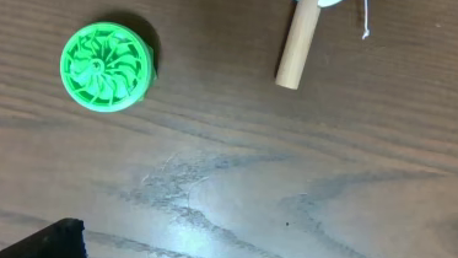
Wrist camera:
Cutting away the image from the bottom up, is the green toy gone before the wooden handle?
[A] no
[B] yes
[B] yes
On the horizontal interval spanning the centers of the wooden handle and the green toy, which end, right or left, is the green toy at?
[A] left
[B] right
[A] left
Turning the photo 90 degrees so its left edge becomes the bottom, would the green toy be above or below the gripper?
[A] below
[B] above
[A] below
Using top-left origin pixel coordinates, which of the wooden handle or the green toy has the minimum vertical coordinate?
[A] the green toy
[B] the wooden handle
[B] the wooden handle
